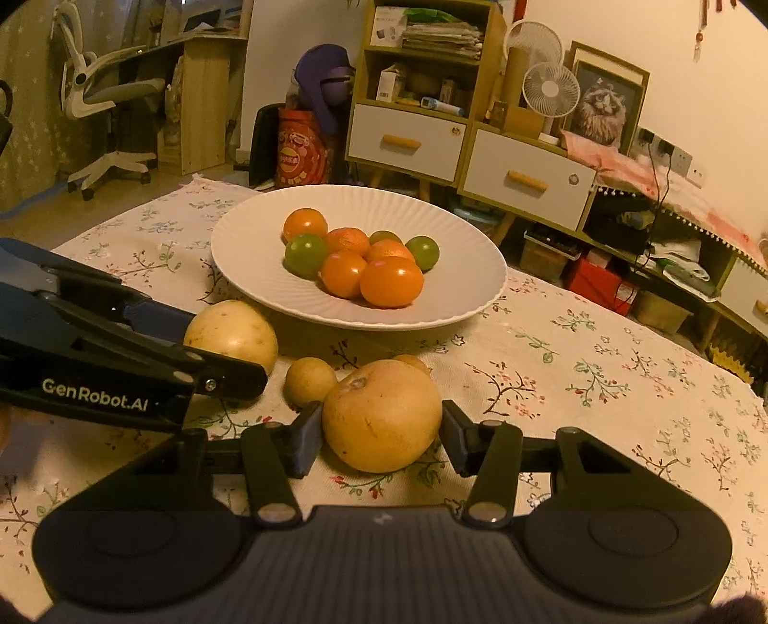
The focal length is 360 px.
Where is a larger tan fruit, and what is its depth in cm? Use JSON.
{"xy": [382, 414], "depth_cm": 11.9}
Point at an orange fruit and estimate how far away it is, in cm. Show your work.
Pixel: (390, 282)
Opposite edges: (360, 282), (423, 282)
Apparent size = 423 - 360 = 63 px
Real size: about 3.8 cm
Depth = focal length * real size / apparent size = 360 * 3.8 / 63 = 21.7 cm
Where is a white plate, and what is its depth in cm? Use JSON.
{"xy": [468, 278], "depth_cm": 24.6}
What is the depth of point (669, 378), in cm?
23.1
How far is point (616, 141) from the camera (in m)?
0.891
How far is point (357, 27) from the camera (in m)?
1.019
